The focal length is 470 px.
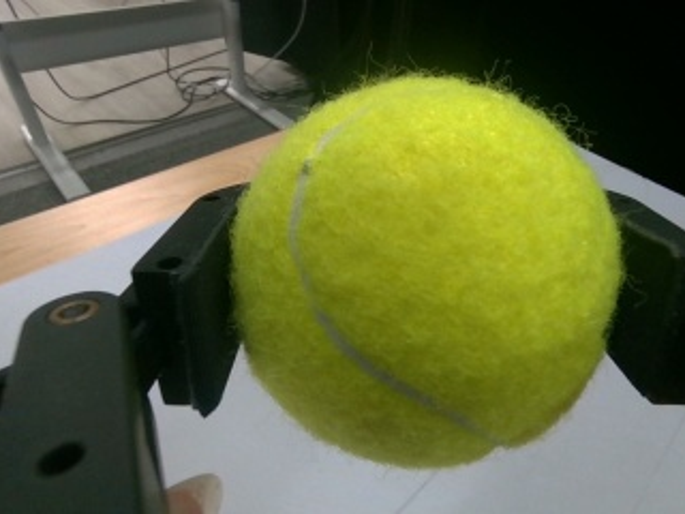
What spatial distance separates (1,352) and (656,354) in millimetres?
358

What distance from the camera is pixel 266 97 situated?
2138mm

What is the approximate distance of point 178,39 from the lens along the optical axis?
6.004ft

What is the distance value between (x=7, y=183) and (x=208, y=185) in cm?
142.1

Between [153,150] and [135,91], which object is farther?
[135,91]

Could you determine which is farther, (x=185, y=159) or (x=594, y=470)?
(x=185, y=159)

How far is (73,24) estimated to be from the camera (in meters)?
1.575

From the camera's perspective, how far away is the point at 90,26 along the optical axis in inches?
63.52

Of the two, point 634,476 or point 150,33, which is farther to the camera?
point 150,33

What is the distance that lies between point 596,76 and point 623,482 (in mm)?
1041

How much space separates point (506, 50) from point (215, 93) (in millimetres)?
1372

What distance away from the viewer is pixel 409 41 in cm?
155.1

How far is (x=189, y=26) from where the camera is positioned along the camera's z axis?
5.992 feet

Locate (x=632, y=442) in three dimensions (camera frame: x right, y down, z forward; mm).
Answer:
(185, 118, 280)

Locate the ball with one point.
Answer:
(424, 268)

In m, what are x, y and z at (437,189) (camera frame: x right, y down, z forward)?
(0.010, -0.007, 0.049)

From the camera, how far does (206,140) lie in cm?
185.3

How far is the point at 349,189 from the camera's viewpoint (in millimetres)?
52
